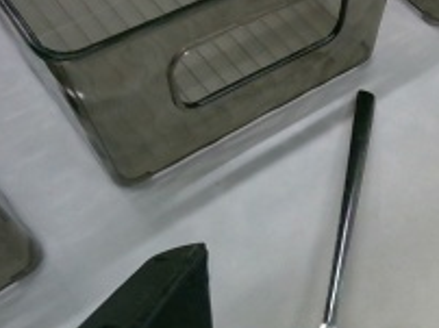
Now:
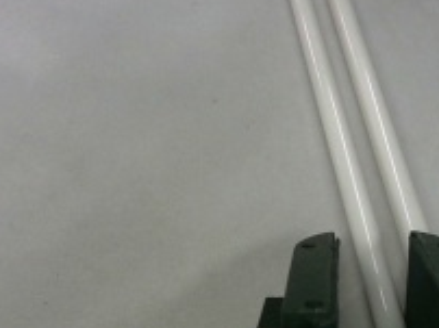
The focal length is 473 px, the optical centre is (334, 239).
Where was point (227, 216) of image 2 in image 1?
out of view
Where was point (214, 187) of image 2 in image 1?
out of view
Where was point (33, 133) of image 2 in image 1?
[431, 155]
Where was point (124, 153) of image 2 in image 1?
out of view
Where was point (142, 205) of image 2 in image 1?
out of view
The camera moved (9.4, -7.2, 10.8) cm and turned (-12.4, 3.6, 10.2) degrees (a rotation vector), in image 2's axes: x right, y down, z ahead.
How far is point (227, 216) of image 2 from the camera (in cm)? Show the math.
Same point in image 1: out of view, so can't triangulate
Depth ≈ 11.5 cm
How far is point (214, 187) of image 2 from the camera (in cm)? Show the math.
Same point in image 1: out of view, so can't triangulate
Depth ≈ 11.6 cm
